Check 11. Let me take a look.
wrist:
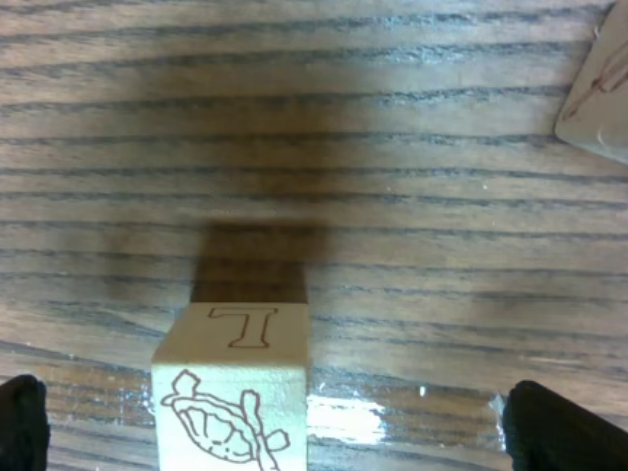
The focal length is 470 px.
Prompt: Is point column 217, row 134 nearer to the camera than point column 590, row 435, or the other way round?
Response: Point column 590, row 435 is closest.

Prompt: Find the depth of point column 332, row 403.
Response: That's 123 mm.

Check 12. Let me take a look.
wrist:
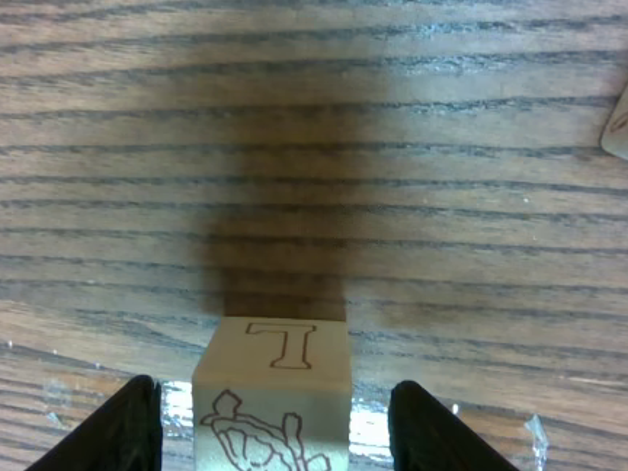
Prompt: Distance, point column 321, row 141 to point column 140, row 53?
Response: Roughly 44 mm.

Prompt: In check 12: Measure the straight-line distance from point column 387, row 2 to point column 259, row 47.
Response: That's roughly 28 mm.

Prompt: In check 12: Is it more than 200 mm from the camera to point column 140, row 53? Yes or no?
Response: no

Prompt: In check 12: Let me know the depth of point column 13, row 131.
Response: 105 mm, roughly.

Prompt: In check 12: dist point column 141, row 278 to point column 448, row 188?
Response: The distance is about 75 mm.

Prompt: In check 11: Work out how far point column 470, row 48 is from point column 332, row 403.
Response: My estimate is 90 mm.

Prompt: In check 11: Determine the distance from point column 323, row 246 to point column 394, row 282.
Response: 19 mm

